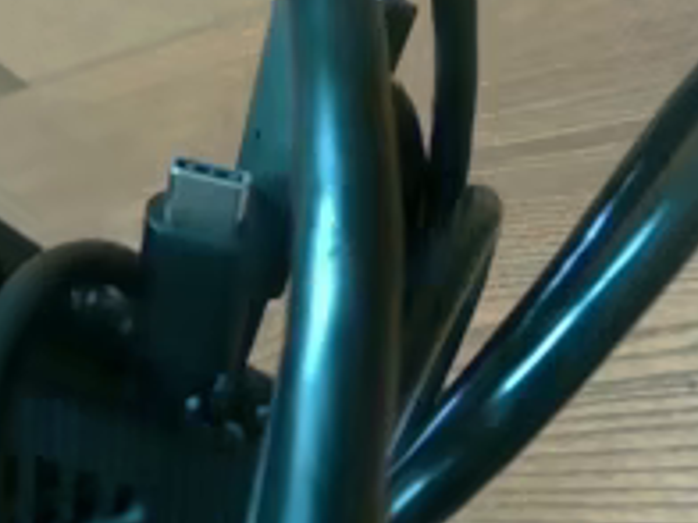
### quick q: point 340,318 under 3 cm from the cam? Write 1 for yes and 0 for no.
0

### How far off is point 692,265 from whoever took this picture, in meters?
0.47

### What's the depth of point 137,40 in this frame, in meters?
0.93

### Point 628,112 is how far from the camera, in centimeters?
54

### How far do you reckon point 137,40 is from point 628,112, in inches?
20

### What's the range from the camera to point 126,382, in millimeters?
135

